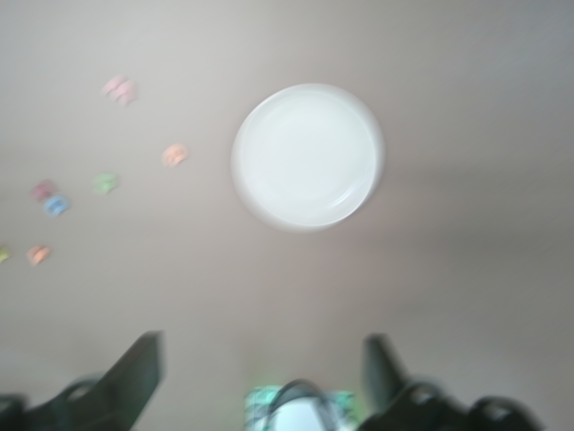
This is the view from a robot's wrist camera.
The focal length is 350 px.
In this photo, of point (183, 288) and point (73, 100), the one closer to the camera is point (73, 100).
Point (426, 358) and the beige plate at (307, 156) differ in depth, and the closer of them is the beige plate at (307, 156).
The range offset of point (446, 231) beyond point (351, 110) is 2.9 in.
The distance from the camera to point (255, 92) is 18.6 in.
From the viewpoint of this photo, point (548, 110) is 18.3 in away.
